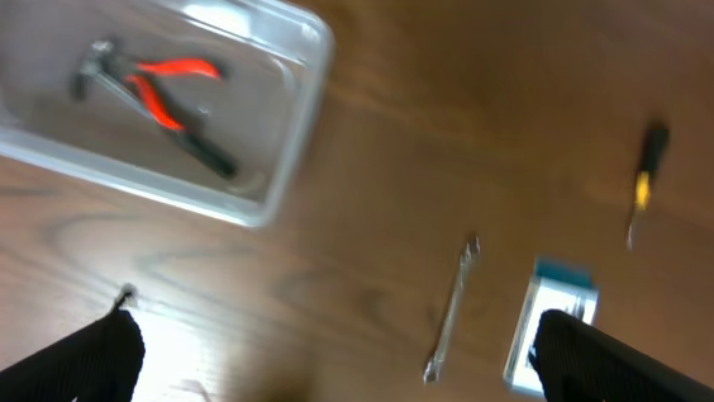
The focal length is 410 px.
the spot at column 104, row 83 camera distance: 39 centimetres.
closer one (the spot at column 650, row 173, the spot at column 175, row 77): The spot at column 175, row 77.
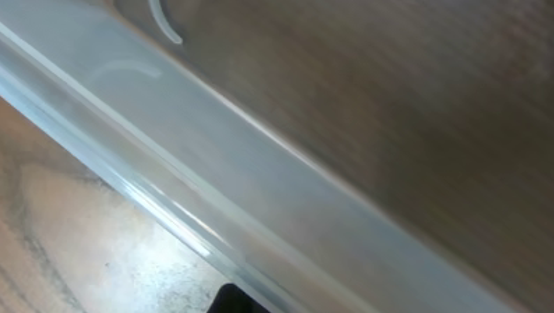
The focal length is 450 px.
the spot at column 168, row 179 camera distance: 18 centimetres.
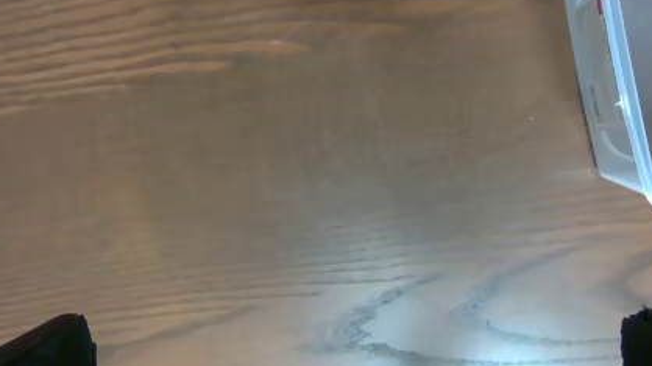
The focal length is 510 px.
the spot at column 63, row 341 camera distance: 9 centimetres.
